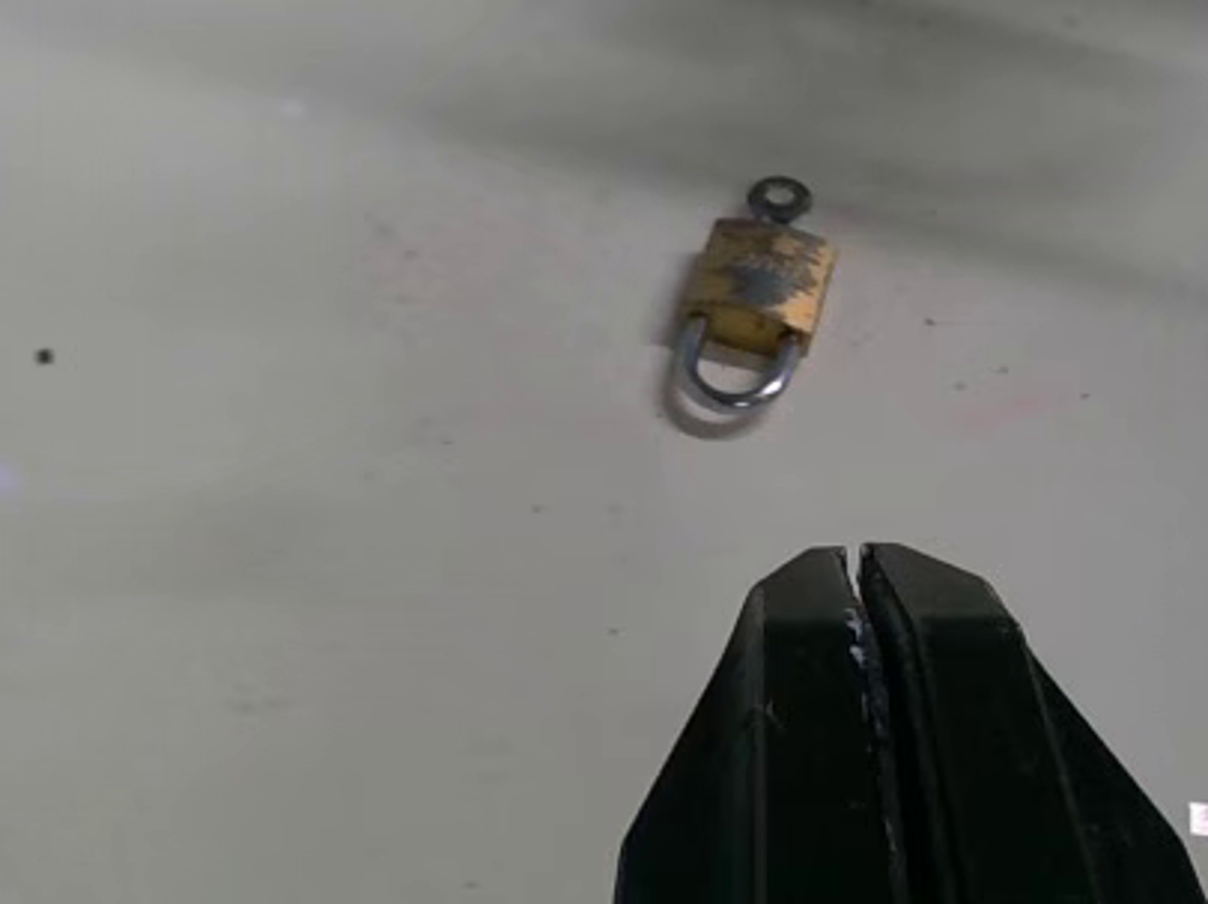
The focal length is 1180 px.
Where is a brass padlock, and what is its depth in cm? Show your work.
Location: (762, 272)
Opposite edges: (695, 265), (817, 322)
Span in pixels = √((817 − 695)² + (322 − 265)²) = 135 px
Physical span ≈ 2.4 cm
Depth = focal length × physical span / span in pixels = 1180 × 2.4 / 135 = 21.0 cm
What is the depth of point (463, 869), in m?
0.148
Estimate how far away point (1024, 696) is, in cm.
7.1
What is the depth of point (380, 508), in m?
0.180
